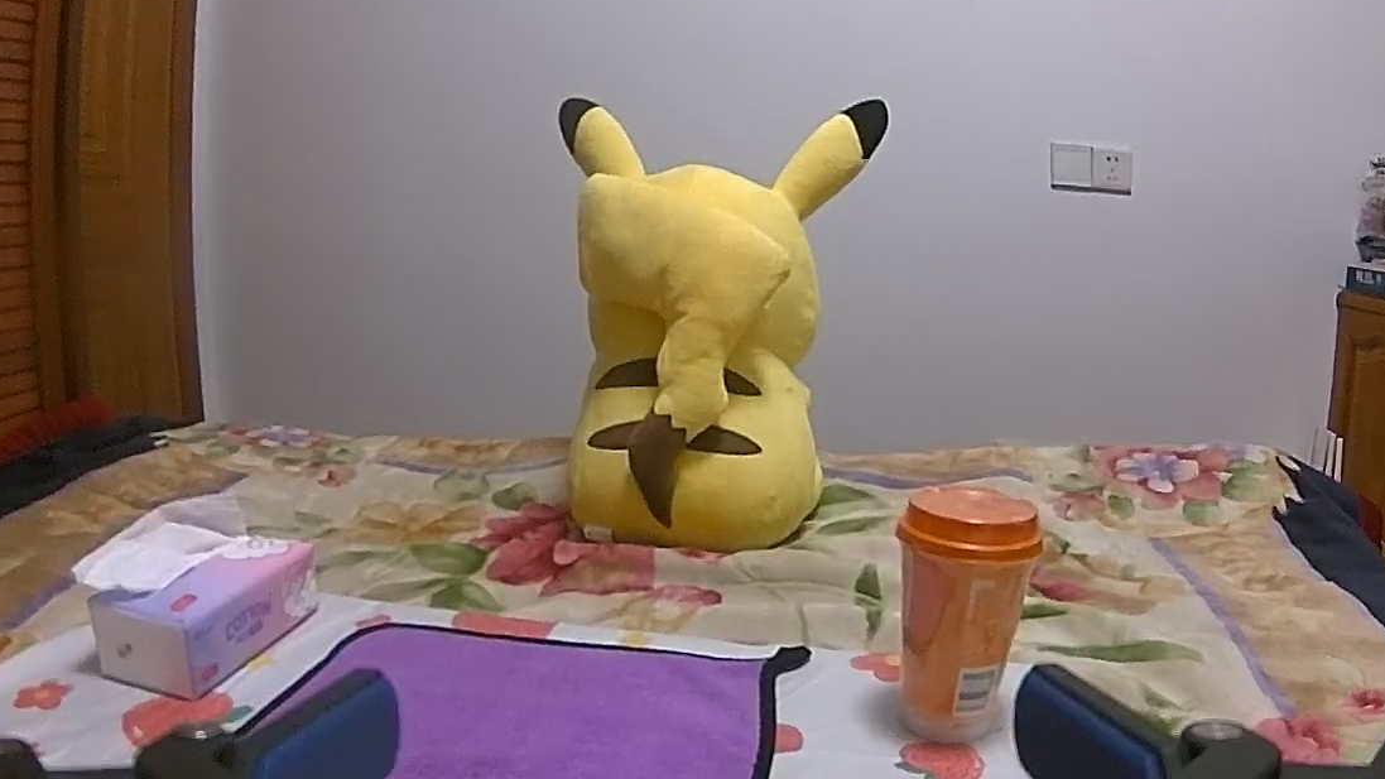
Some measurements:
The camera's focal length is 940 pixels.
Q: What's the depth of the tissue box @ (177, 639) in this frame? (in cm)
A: 49.2cm
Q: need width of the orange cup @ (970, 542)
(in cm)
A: 6.6cm
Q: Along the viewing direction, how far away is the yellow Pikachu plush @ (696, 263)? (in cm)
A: 79.0cm
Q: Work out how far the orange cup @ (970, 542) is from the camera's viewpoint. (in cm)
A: 47.6cm
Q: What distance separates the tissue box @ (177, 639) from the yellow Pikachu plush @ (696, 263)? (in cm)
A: 51.1cm
